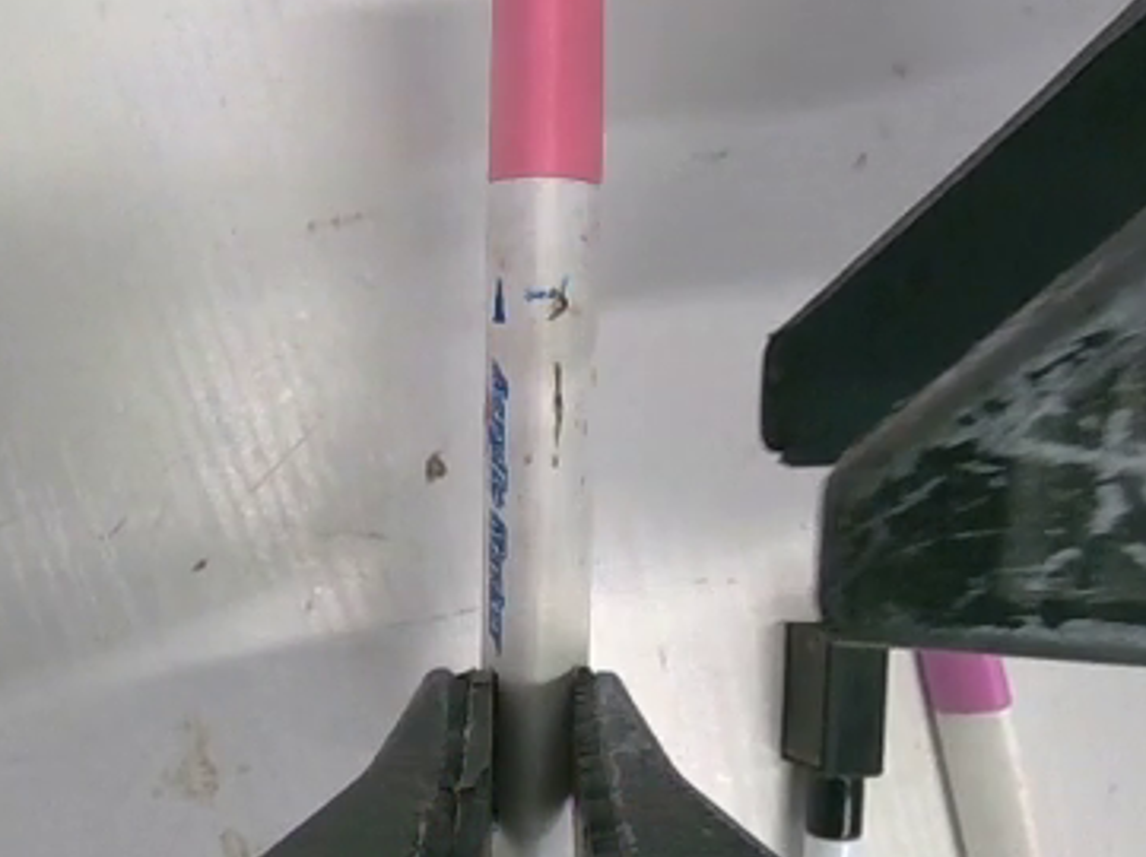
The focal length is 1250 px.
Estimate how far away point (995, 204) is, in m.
0.126
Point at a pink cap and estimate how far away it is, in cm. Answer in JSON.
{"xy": [547, 96], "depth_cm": 13.1}
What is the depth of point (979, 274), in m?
0.128
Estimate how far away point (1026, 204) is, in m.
0.126
